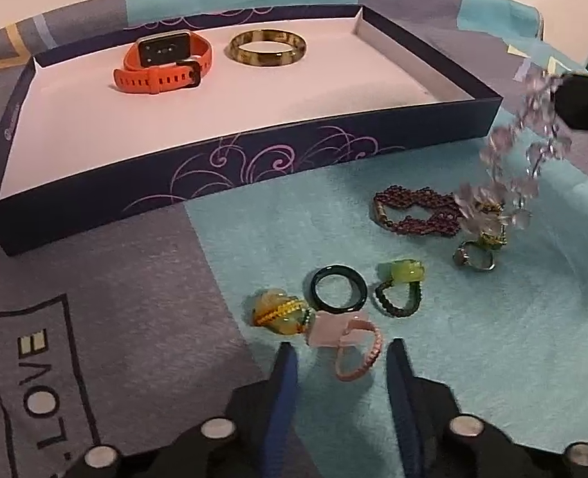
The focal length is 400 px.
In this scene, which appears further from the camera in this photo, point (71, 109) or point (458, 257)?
point (71, 109)

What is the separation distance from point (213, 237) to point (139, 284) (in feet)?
0.125

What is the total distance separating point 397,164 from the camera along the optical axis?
0.695ft

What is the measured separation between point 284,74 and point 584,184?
0.755 feet

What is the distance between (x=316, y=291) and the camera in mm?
155

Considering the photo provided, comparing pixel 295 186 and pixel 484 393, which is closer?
pixel 484 393

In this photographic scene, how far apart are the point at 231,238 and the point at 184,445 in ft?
0.355

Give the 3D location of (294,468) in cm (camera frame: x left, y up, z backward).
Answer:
(0.1, -7.2, -11.0)

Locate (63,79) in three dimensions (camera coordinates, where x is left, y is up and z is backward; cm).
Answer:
(18.7, 12.6, -25.9)

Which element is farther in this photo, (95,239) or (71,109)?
(71,109)

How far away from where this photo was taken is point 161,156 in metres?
0.159

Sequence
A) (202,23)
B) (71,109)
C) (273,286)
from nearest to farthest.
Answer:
(273,286), (71,109), (202,23)

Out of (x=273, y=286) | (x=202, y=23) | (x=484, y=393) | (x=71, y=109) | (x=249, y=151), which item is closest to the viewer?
(x=484, y=393)

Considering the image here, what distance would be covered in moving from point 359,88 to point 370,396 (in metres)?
0.216

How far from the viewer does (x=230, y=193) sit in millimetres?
189

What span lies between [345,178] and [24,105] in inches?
8.78

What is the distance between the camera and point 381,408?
4.89 inches

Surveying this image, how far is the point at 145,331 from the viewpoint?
5.46 inches

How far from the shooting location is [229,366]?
0.132 m

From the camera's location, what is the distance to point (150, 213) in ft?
0.579

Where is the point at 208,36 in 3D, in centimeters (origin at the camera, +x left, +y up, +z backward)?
(7.5, 16.6, -29.3)

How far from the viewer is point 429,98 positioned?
0.268 m

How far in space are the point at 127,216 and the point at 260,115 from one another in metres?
0.105
